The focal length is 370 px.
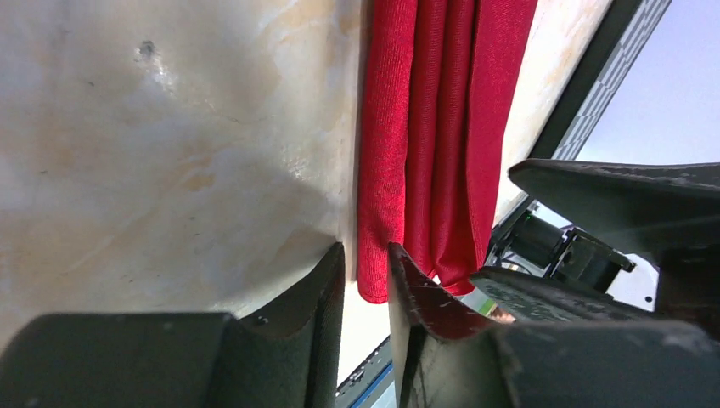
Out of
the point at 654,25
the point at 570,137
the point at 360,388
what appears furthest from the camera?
the point at 654,25

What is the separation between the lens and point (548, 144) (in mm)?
369

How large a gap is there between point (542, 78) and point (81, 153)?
0.284 metres

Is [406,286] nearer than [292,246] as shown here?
Yes

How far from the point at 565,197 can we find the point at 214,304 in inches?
4.84

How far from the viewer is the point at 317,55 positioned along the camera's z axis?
90 millimetres

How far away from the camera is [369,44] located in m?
0.103

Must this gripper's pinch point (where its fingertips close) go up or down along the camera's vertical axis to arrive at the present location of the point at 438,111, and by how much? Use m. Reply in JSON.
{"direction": "up", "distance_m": 0.054}

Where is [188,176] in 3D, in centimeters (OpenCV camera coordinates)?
(-3.8, -0.6, 7.8)

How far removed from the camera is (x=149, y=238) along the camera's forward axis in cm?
7.9

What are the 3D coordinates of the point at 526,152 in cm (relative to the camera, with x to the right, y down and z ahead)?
(16.0, -5.1, 36.5)

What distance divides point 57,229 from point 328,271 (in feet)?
0.216

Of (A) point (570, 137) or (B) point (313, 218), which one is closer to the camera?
(B) point (313, 218)

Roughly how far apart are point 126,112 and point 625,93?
0.774 meters

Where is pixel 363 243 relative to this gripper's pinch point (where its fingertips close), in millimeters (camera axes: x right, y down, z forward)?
(-1, -3, 4)

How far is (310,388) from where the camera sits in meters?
0.075

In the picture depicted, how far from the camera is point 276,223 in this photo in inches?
4.37

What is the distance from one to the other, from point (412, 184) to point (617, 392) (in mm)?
119

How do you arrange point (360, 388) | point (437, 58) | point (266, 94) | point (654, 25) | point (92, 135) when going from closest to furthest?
point (92, 135) → point (266, 94) → point (437, 58) → point (360, 388) → point (654, 25)

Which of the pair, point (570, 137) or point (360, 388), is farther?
point (570, 137)

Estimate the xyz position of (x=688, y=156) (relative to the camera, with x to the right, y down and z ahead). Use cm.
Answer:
(54.4, -8.0, 61.2)

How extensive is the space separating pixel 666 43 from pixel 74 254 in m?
0.774

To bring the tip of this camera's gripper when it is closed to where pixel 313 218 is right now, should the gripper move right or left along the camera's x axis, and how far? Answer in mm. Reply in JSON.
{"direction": "left", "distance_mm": 18}

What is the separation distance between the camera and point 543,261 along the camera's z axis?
1.633 ft

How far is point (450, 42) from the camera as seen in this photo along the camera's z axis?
123 millimetres

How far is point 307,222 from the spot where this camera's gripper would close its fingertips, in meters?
0.035

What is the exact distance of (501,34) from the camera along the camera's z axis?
0.139 metres
